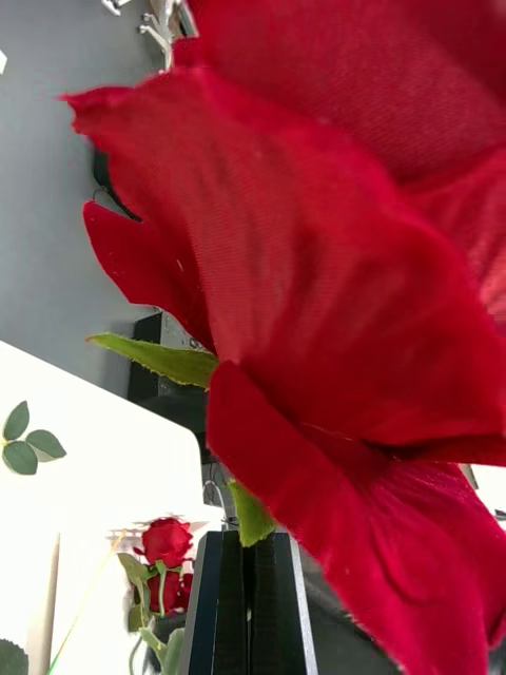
<question>Who's closer to the camera, the point at (x=24, y=282) or the point at (x=127, y=483)?
(A) the point at (x=24, y=282)
(B) the point at (x=127, y=483)</question>
<answer>B</answer>
<question>What is the depth value of the point at (x=16, y=147)?
(A) 351.9cm
(B) 1326.4cm
(C) 181.2cm
(D) 683.2cm</question>
<answer>C</answer>
<question>What is the distance between the camera and the point at (x=32, y=205)?
(A) 383.2cm
(B) 263.4cm
(C) 181.0cm
(D) 557.7cm</question>
<answer>C</answer>
<question>Compute the depth of the point at (x=156, y=515) in camera coordinates.
(A) 58.9cm
(B) 34.0cm</question>
<answer>A</answer>
